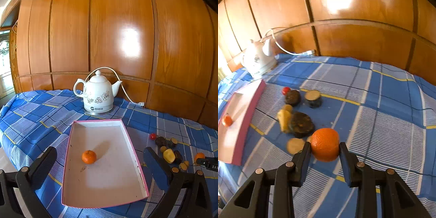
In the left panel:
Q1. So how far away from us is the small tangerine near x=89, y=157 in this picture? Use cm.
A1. Looks like 23.4cm.

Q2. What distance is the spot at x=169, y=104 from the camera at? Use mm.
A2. I'd say 528mm.

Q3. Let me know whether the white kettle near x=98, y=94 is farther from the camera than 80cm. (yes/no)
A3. no

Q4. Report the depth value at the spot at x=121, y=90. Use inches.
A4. It's about 23.8in away.

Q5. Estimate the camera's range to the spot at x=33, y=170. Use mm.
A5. Its depth is about 53mm.

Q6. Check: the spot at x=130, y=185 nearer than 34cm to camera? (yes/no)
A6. yes

